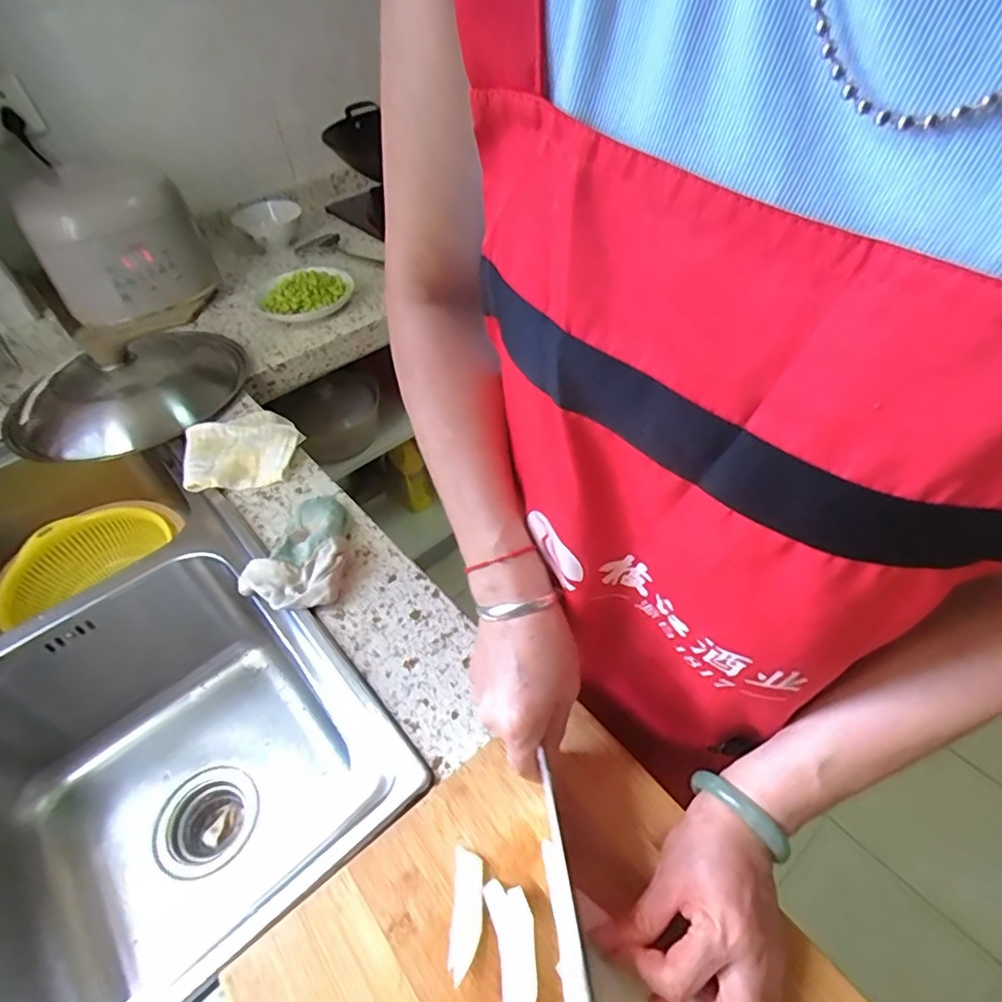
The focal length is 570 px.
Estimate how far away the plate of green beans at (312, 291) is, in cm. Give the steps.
Opposite edges: (257, 303), (355, 287)
True size ≈ 17.4 cm
Size in the image = √((355 - 257)² + (303 - 287)²) = 99 px
Depth = focal length × true size / size in the image = 570 × 17.4 / 99 = 100.2 cm
